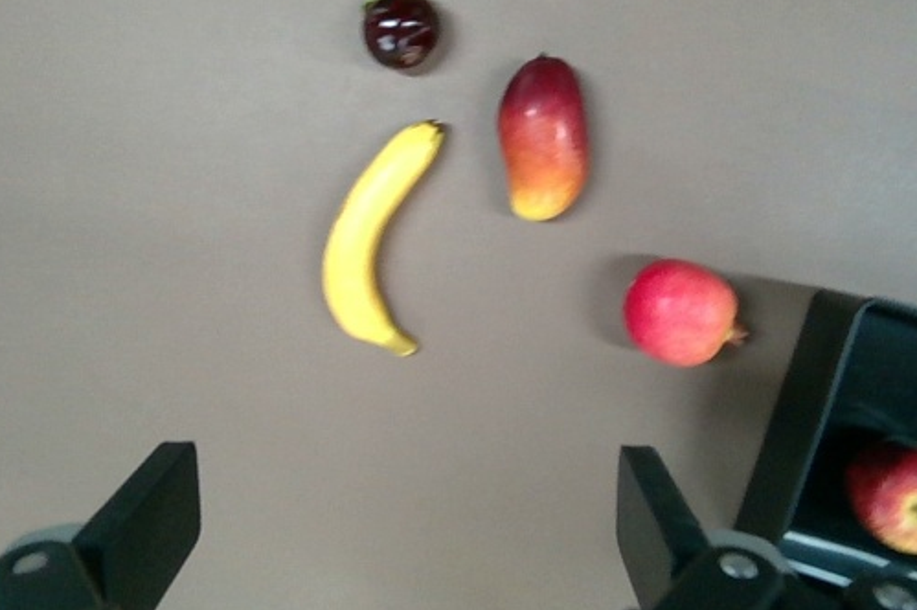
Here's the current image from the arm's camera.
> How far does the camera sit from the box at 815,408 (centimetres)? Number only.
47.4
> Before grasping the box at 815,408, should you move the gripper right? (Y/N)
Y
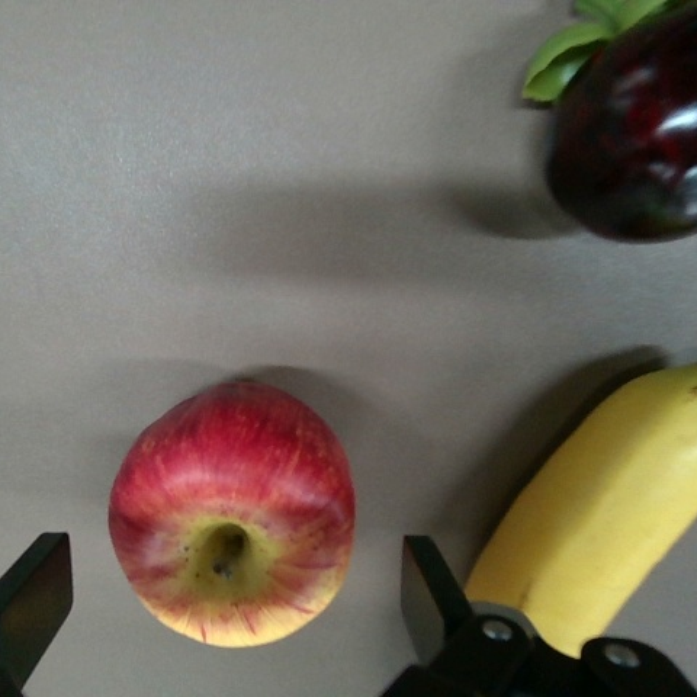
> How far does the camera sit from the banana at 616,510 (centimetres)? Number only.
16.6
> Before grasping the banana at 616,510, should you move the gripper right? (Y/N)
Y
